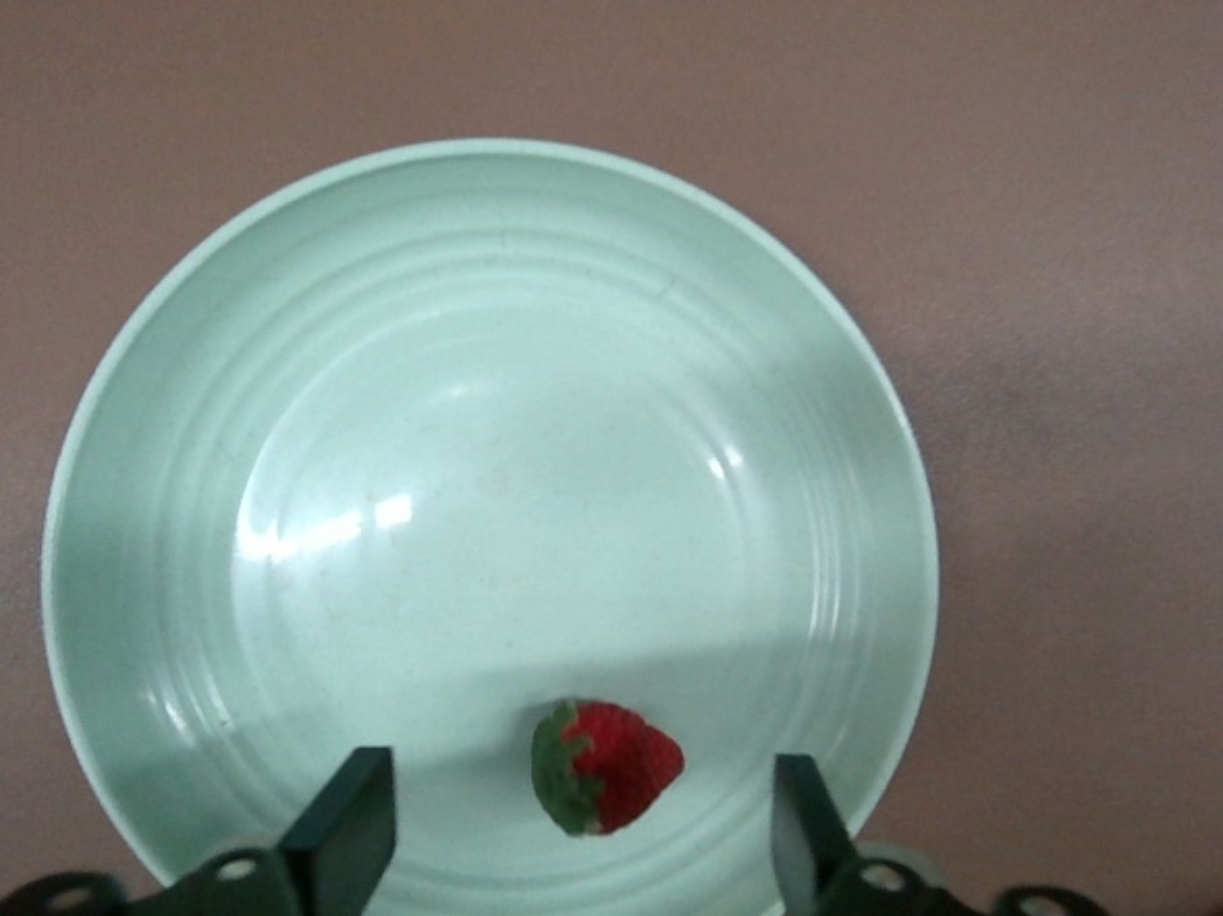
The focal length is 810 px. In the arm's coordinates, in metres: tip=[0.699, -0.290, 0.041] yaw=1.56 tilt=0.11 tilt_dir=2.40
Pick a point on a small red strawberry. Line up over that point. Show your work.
Small red strawberry: pixel (601, 763)
Spot straight below the gripper: (582, 787)
Gap right in the picture ≈ 0.004 m
Gap up in the picture ≈ 0.005 m
Picture right, in the arm's axes = (cos(yaw), sin(yaw)) = (cos(1.56), sin(1.56)) = (0.011, 1.000)
Picture up, in the arm's axes = (-sin(yaw), cos(yaw)) = (-1.000, 0.011)
Move = gap right * picture right + gap up * picture up = 0.004 * (0.011, 1.000) + 0.005 * (-1.000, 0.011) = (-0.005, 0.004) m
Target = tip + move = (0.699, -0.290) + (-0.005, 0.004) = (0.694, -0.286) m
Distance to move = sqrt((-0.005)^2 + 0.004^2) = 0.006 m
Lined up before moving (within 0.02 m)? 0.006 < 0.02, so yes
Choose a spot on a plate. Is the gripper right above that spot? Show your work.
Plate: pixel (491, 430)
Spot straight below the gripper: (582, 787)
Gap right in the picture ≈ -0.021 m
Gap up in the picture ≈ 0.082 m
Picture right, in the arm's axes = (cos(yaw), sin(yaw)) = (cos(1.56), sin(1.56)) = (0.011, 1.000)
Picture up, in the arm's axes = (-sin(yaw), cos(yaw)) = (-1.000, 0.011)
Move = gap right * picture right + gap up * picture up = -0.021 * (0.011, 1.000) + 0.082 * (-1.000, 0.011) = (-0.082, -0.020) m
Target = tip + move = (0.699, -0.290) + (-0.082, -0.020) = (0.617, -0.310) m
Distance to move = sqrt((-0.082)^2 + (-0.020)^2) = 0.084 m
Lined up (within 0.02 m)? 0.084 >= 0.02, so no
